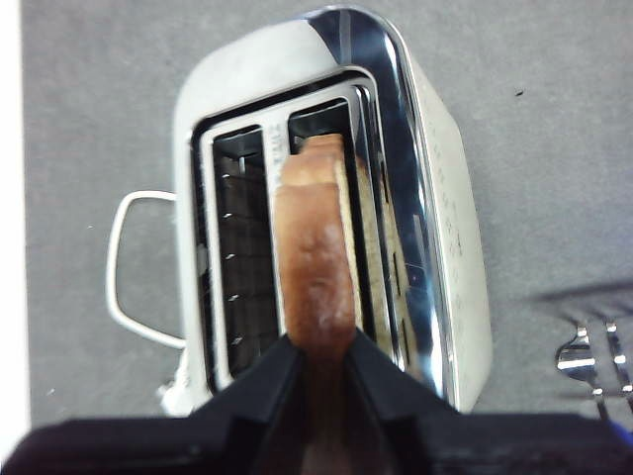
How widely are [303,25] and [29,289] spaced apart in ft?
1.903

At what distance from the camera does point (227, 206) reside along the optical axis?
27.7 cm

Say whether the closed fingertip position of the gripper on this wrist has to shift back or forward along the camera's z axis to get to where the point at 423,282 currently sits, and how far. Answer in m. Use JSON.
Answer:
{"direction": "forward", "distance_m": 0.085}

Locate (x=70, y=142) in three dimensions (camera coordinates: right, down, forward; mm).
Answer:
(-337, -128, 602)

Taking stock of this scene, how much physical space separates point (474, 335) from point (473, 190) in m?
0.141

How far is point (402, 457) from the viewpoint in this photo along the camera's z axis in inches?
2.68

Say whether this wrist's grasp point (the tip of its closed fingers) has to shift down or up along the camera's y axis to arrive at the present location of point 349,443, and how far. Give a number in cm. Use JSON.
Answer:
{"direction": "down", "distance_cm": 2.0}

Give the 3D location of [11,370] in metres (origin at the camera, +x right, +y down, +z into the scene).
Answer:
(-0.408, 0.173, 0.587)

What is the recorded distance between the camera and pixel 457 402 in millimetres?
209

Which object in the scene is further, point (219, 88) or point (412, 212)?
point (219, 88)

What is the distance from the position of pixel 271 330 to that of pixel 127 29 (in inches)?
18.65

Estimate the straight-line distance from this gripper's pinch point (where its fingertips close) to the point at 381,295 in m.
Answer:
0.095

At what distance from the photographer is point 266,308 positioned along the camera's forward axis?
0.960ft

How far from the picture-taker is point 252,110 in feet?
0.837

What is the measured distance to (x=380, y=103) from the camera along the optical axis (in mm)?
222

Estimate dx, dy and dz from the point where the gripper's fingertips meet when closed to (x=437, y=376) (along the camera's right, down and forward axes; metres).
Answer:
(0.050, 0.033, 0.081)

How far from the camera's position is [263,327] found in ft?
0.936

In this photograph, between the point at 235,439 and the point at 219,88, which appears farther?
the point at 219,88

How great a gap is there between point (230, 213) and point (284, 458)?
0.201 m

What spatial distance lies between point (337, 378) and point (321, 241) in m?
0.033

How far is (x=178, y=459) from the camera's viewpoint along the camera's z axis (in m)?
0.052

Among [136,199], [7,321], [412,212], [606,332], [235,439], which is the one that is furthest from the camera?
[7,321]

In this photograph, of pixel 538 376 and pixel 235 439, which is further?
pixel 538 376

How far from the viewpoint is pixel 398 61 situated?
22.2cm

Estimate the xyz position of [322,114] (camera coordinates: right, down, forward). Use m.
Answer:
(-0.001, -0.068, 0.245)

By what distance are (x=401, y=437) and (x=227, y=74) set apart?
0.794 feet

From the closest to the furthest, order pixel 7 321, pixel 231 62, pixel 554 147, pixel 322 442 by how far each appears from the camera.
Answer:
pixel 322 442, pixel 231 62, pixel 554 147, pixel 7 321
